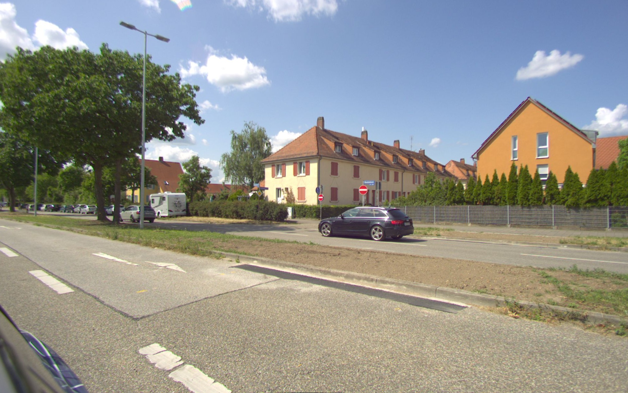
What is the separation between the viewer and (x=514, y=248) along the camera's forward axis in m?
12.0

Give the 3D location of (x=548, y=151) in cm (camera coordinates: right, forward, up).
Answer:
(2160, 2945, 383)

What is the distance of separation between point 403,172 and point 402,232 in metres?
35.6

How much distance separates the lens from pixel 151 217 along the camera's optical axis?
2652cm

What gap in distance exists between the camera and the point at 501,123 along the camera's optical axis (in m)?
32.0

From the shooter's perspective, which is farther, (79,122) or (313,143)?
(313,143)

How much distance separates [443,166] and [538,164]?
29.7m

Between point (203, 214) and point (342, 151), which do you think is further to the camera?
point (342, 151)

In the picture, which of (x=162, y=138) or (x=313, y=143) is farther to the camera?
(x=313, y=143)

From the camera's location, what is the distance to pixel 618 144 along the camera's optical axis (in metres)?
20.7

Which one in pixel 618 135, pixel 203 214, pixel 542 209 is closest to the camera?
pixel 542 209

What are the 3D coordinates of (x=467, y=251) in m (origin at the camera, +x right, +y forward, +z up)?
(5.21, 10.75, -1.77)

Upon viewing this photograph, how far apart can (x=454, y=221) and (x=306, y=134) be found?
22.5 metres

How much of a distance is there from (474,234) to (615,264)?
7604 millimetres

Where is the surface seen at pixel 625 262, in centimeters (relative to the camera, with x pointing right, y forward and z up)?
(826, 850, -171)

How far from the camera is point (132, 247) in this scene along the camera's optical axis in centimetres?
1133

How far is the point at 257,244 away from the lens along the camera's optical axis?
1078 cm

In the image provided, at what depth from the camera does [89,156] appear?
73.2 feet

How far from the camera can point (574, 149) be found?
2817cm

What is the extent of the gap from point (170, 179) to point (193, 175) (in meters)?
40.2

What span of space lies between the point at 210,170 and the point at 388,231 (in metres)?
30.1

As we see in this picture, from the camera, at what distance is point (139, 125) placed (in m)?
18.1

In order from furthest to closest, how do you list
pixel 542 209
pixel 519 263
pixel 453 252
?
pixel 542 209 > pixel 453 252 > pixel 519 263
